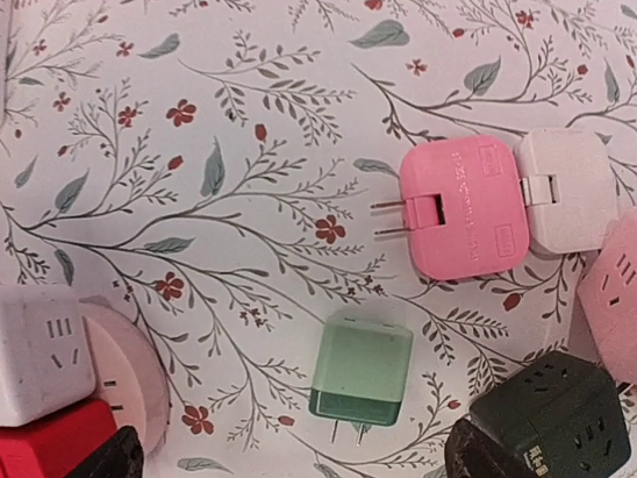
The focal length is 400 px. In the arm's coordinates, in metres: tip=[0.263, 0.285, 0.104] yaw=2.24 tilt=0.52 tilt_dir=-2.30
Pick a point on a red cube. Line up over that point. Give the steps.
Red cube: pixel (12, 464)
Going straight down, the gripper lands at: (309, 378)
Error right in the picture ≈ -0.114 m
Error up in the picture ≈ -0.031 m
Picture right, in the arm's axes = (cos(yaw), sin(yaw)) = (cos(2.24), sin(2.24)) = (-0.620, 0.784)
Picture up, in the arm's axes = (-sin(yaw), cos(yaw)) = (-0.784, -0.620)
Move = error right × picture right + error up × picture up = -0.114 × (-0.620, 0.784) + (-0.031) × (-0.784, -0.620) = (0.095, -0.070) m
Target = tip + move = (0.263, 0.285) + (0.095, -0.070) = (0.358, 0.215) m
Length of the move = √(0.095² + (-0.070)²) = 0.118 m
Lined up before moving (within 0.02 m)? 0.118 ≥ 0.02, so no
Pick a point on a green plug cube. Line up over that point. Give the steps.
Green plug cube: pixel (360, 375)
Going straight down, the gripper lands at: (309, 378)
Error right in the picture ≈ 0.022 m
Error up in the picture ≈ 0.002 m
Picture right, in the arm's axes = (cos(yaw), sin(yaw)) = (cos(2.24), sin(2.24)) = (-0.620, 0.784)
Picture up, in the arm's axes = (-sin(yaw), cos(yaw)) = (-0.784, -0.620)
Move = error right × picture right + error up × picture up = 0.022 × (-0.620, 0.784) + 0.002 × (-0.784, -0.620) = (-0.015, 0.016) m
Target = tip + move = (0.263, 0.285) + (-0.015, 0.016) = (0.248, 0.301) m
Length of the move = √((-0.015)² + 0.016²) = 0.022 m
Lined up before moving (within 0.02 m)? 0.022 ≥ 0.02, so no
